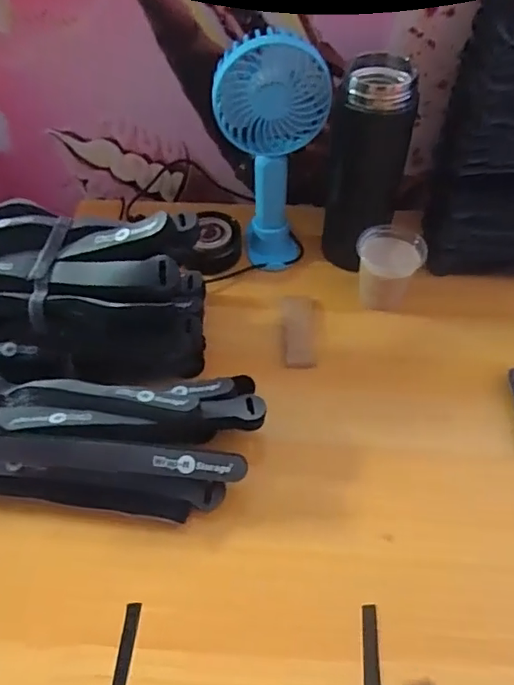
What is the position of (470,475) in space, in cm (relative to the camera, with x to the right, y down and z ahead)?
(17.2, 10.7, 43.5)

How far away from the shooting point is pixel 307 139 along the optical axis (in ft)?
1.74

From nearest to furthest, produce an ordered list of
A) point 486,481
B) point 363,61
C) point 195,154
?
1. point 486,481
2. point 363,61
3. point 195,154

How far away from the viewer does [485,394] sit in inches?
19.28

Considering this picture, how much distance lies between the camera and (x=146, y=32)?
0.56 m

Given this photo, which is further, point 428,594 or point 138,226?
point 138,226

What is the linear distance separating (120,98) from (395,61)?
12.33 inches

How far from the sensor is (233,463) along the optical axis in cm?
39.9

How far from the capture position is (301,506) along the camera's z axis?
0.42m

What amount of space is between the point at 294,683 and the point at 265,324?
0.977 feet

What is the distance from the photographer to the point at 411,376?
1.665 feet

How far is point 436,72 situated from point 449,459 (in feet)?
1.33

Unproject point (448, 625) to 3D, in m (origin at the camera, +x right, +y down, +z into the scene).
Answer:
(0.132, 0.195, 0.372)

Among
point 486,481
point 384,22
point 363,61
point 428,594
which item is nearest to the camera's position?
point 428,594

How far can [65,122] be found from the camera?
0.66m

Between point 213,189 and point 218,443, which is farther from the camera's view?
point 213,189

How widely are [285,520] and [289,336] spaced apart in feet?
0.59

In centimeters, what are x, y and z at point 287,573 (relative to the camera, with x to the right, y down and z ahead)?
(2.2, 16.8, 39.1)

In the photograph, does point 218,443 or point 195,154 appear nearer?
point 218,443

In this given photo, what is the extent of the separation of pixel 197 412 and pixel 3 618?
0.645ft

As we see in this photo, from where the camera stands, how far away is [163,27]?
1.829ft

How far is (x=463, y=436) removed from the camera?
459mm

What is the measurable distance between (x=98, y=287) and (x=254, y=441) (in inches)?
7.11
